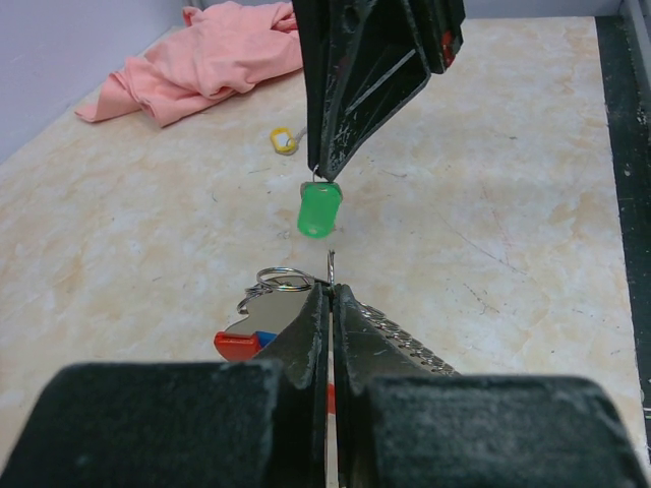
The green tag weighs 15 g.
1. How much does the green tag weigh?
The green tag weighs 15 g.
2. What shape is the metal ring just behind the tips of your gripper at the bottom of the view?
The metal ring is round.
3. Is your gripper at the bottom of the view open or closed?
Closed, with fingertips together
4. How far is the yellow tag at (x=283, y=139) from me, looking through this camera? Measure in centimetres. Just the number.
44.7
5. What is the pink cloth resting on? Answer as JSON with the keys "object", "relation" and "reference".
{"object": "pink cloth", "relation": "on", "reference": "marbled beige surface"}
6. Estimate the depth separation of the spot at (x=247, y=147) relative to the green tag at (x=318, y=208). Measure in centimetres. Just the number.
23.3
